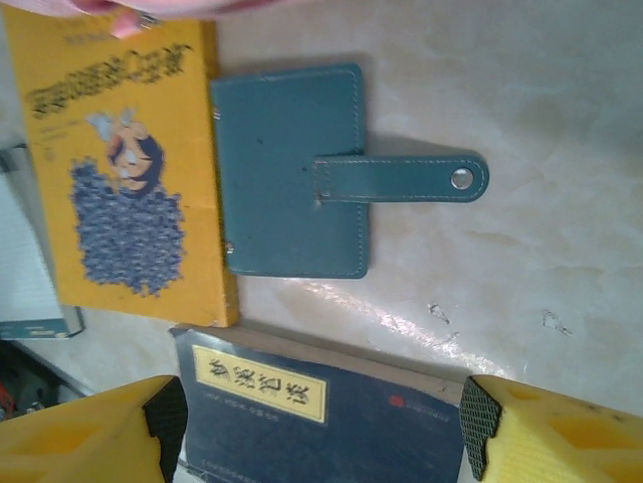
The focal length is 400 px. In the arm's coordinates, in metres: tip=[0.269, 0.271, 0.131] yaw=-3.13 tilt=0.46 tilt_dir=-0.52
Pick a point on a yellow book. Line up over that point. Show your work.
Yellow book: at (119, 111)
Where the gripper would land: (415, 266)
Error right in the picture ≈ -0.173 m
Error up in the picture ≈ 0.082 m
Picture right, in the arm's axes = (cos(yaw), sin(yaw)) = (cos(-3.13), sin(-3.13)) = (-1.000, -0.012)
Picture up, in the arm's axes = (-sin(yaw), cos(yaw)) = (0.012, -1.000)
Move = error right · picture right + error up · picture up = -0.173 · (-1.000, -0.012) + 0.082 · (0.012, -1.000) = (0.174, -0.080) m
Goal = tip + move = (0.269, 0.271) + (0.174, -0.080) = (0.443, 0.191) m
Length of the move = √(0.174² + (-0.080)²) = 0.192 m
Lined up before moving (within 0.02 m)? 0.192 ≥ 0.02, so no
